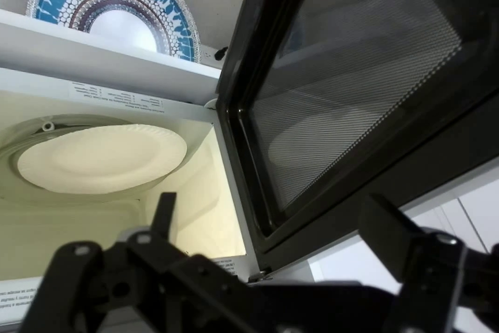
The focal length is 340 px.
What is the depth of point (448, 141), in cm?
18.7
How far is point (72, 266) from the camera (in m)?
0.100
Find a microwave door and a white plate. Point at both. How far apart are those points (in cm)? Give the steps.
Microwave door: pixel (349, 93), depth ≈ 27.3 cm
White plate: pixel (104, 159), depth ≈ 49.4 cm
Offset across the image ≈ 26.5 cm
Depth offset = 49.4 - 27.3 = 22.1 cm
Straight-line distance = sqrt(offset across the image^2 + depth offset^2) = sqrt(26.5^2 + 22.1^2) = 34.5 cm
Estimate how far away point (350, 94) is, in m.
0.272
